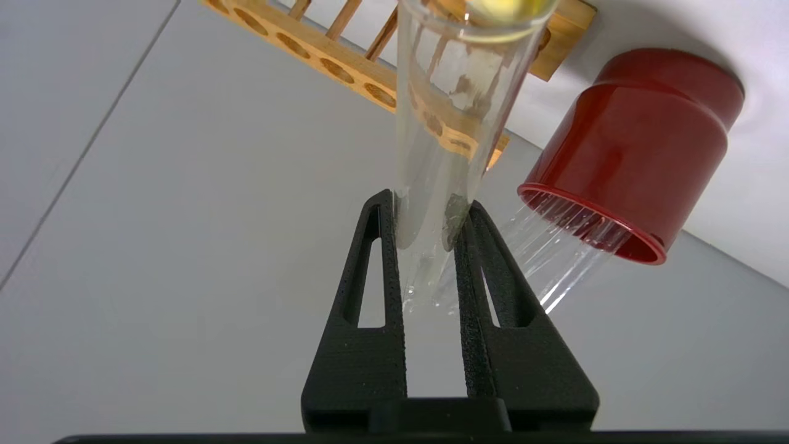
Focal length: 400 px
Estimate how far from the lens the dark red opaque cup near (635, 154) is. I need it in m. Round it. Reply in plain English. The dark red opaque cup near (635, 154) lies at roughly 0.18 metres from the camera.
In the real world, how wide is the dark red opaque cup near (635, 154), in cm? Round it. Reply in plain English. The physical width of the dark red opaque cup near (635, 154) comes out to 7 centimetres.
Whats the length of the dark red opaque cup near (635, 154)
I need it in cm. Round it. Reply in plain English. The longest side of the dark red opaque cup near (635, 154) is approximately 11 centimetres.
